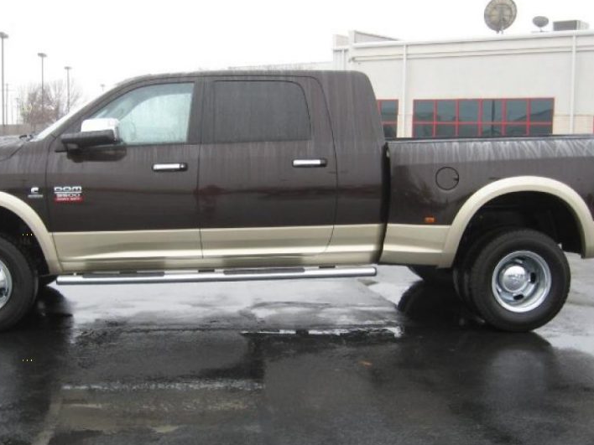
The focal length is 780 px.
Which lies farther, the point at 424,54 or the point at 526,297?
the point at 424,54

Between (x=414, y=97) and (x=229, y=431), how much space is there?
31.2 m

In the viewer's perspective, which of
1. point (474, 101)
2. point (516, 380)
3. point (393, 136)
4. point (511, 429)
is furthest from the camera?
point (474, 101)

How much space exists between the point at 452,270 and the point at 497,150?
116 cm

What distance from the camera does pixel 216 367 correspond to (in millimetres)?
5489

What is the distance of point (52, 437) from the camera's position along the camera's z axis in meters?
4.19

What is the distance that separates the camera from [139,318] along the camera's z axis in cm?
694

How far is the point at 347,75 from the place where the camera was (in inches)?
265

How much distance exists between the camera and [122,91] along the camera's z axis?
6.39m

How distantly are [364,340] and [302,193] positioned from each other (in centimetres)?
129

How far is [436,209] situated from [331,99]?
1267 millimetres

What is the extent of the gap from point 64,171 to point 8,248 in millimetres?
769

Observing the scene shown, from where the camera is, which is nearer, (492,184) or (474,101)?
(492,184)

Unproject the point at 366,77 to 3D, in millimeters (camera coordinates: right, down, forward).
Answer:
(588, -1237, 6743)

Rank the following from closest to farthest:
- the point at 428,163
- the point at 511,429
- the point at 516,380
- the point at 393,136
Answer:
the point at 511,429, the point at 516,380, the point at 428,163, the point at 393,136

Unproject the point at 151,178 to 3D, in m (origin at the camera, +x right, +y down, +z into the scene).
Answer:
(-1.17, -0.36, 6.25)

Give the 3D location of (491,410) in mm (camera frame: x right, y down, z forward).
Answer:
(1174, 1138, 4773)

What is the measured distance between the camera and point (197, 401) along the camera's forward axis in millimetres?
4796

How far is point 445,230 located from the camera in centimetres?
648

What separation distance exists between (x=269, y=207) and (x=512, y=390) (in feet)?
7.79

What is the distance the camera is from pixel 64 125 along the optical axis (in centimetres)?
632

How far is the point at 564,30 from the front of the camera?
33249mm

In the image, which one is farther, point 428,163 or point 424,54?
point 424,54
